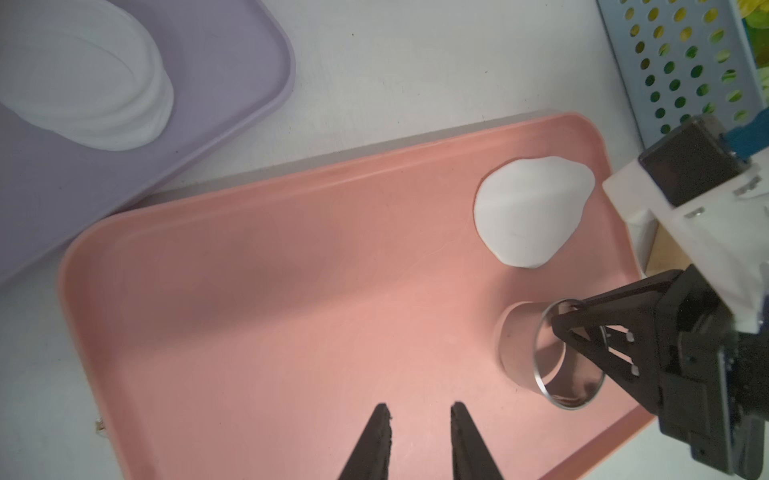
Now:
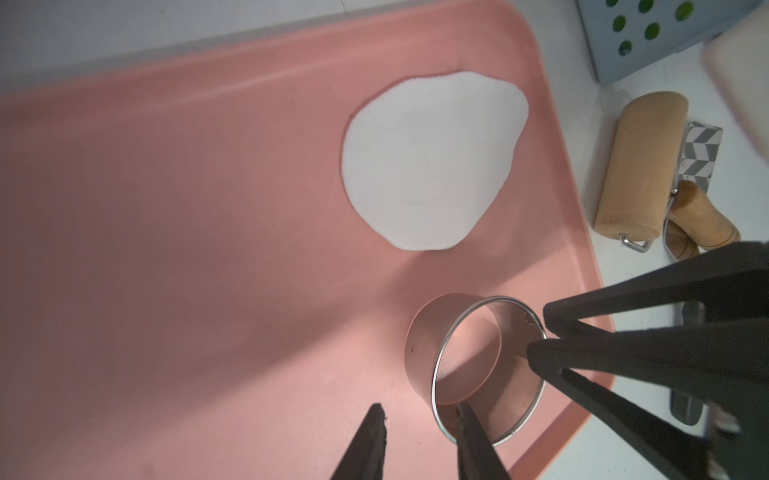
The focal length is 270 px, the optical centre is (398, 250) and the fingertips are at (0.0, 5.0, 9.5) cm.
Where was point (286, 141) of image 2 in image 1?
[444, 190]
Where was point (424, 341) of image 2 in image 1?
[518, 328]
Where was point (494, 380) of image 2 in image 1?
[566, 362]
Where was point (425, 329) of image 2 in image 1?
[518, 321]
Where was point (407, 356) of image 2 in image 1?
[502, 340]
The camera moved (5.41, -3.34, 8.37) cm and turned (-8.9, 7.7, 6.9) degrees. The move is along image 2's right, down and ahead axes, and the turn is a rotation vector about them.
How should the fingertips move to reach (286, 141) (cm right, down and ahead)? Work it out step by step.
In image 1: (444, 190)
Lens distortion: small
Without the rotation = (444, 190) rotated by (8.9, -7.7, -6.9) degrees = (398, 142)
Parallax in x = 398 - 286 = 112 px
Pixels from centre = 398 - 398 = 0 px
Depth = (focal length * move right - pixels from centre * move ahead) / parallax = (270 * 5.41 - 0 * 8.37) / 112 = (1460.7 - 0) / 112 = 1460.7 / 112 = 13.0 cm
Right of the camera: about -5.5 cm
Down from the camera: about -4.9 cm
From the fingertips = (right, down, depth) - fingertips = (-5.5, -4.9, 13.0) - (0.0, 5.0, 9.5) = (-5.5, -9.9, 3.5) cm
Between the fingers? no
